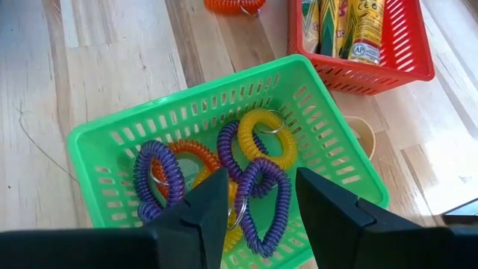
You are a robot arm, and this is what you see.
Aligning the TCP with the green basket near (223, 149) requires a shift to the left.
Depth-wise, along the approach, the green basket near (223, 149) lies in front of the fingers by 63 millimeters.
